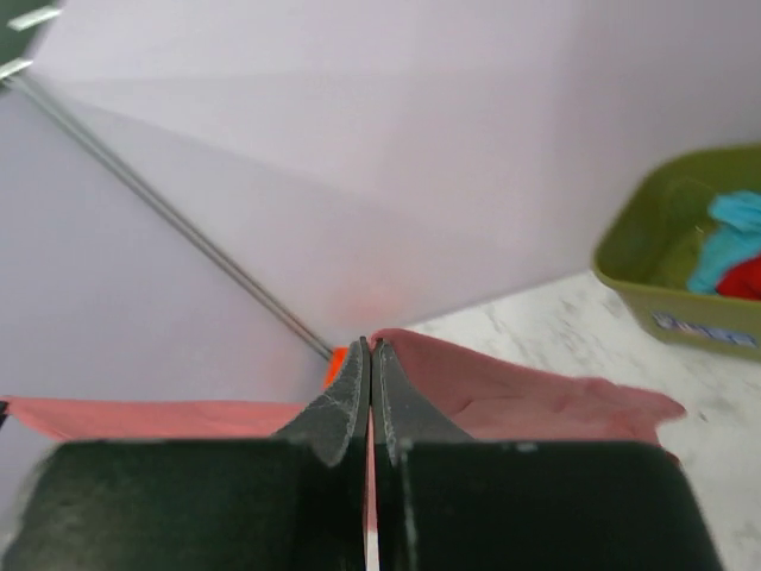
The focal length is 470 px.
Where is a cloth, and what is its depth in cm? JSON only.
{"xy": [733, 244], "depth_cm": 67.9}
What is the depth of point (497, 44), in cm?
66.4
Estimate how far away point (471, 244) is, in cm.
94.0
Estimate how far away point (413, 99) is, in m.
0.752
